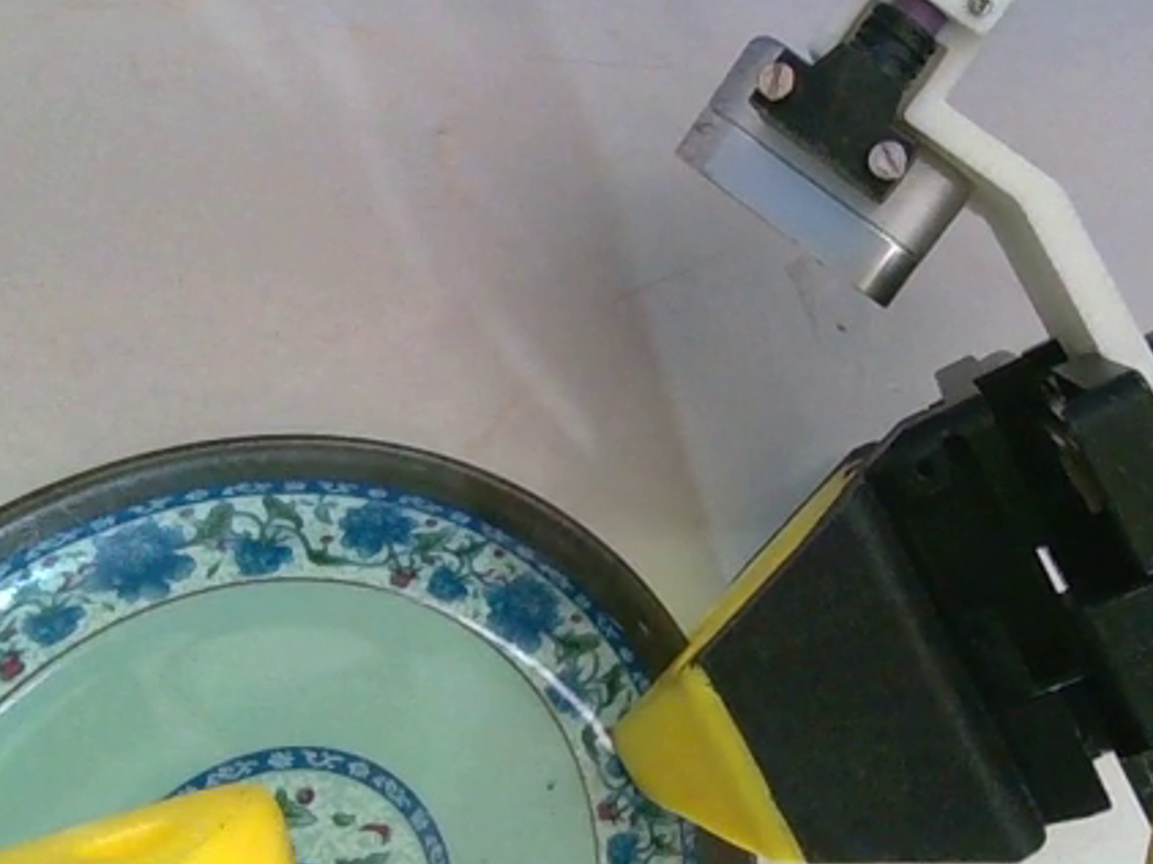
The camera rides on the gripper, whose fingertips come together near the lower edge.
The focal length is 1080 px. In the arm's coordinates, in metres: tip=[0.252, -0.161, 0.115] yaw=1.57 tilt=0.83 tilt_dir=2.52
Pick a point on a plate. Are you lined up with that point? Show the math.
Plate: pixel (362, 630)
Spot straight below the gripper: (402, 755)
Error right in the image ~ -0.007 m
Error up in the image ~ 0.020 m
Image right, in the arm's axes = (cos(yaw), sin(yaw)) = (cos(1.57), sin(1.57)) = (0.001, 1.000)
Image up, in the arm's axes = (-sin(yaw), cos(yaw)) = (-1.000, 0.001)
Move = error right * image right + error up * image up = -0.007 * (0.001, 1.000) + 0.020 * (-1.000, 0.001) = (-0.020, -0.007) m
Target = tip + move = (0.252, -0.161) + (-0.020, -0.007) = (0.232, -0.168) m
Length of the move = sqrt((-0.020)**2 + (-0.007)**2) = 0.021 m
Lined up (within 0.02 m)? 0.021 >= 0.02, so no
